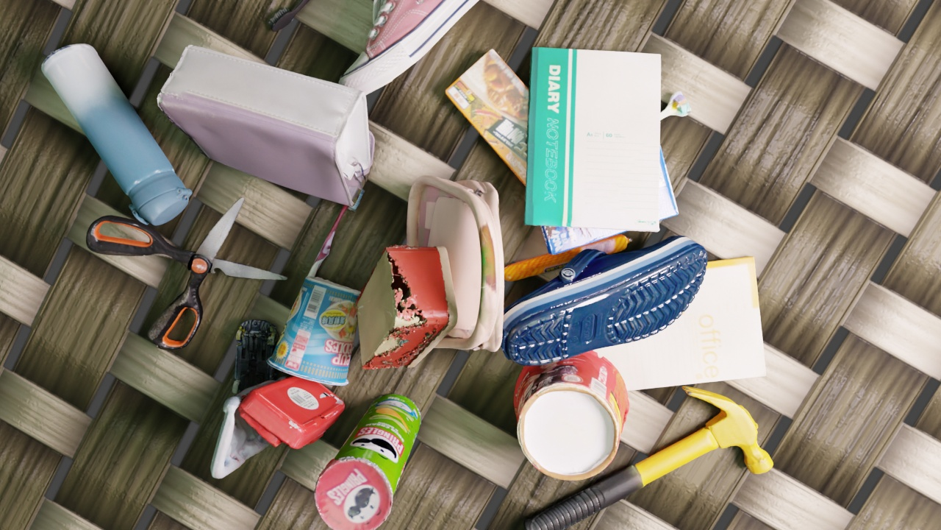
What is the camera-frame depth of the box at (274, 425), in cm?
74.0
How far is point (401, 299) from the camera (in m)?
0.66
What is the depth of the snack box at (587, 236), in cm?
77.6
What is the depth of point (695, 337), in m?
0.80
